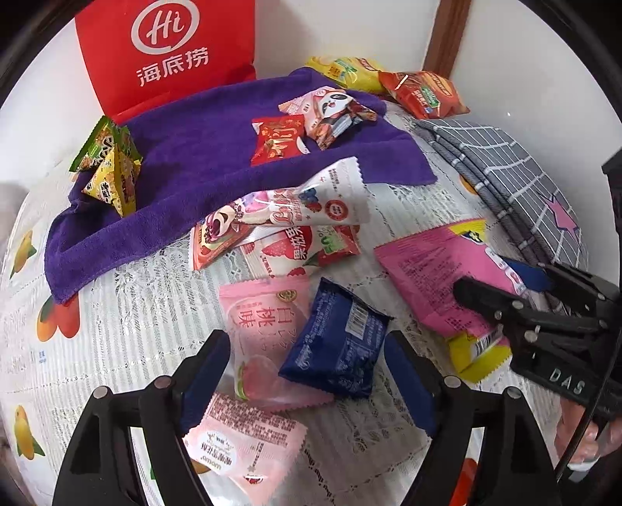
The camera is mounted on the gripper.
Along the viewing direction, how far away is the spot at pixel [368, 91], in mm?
311 millimeters
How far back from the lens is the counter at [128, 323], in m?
0.132 meters
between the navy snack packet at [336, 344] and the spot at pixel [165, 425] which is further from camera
the navy snack packet at [336, 344]
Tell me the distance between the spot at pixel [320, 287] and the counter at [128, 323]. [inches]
5.4 inches
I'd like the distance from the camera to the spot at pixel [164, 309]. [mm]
140 millimeters
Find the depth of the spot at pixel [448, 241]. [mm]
151 millimeters
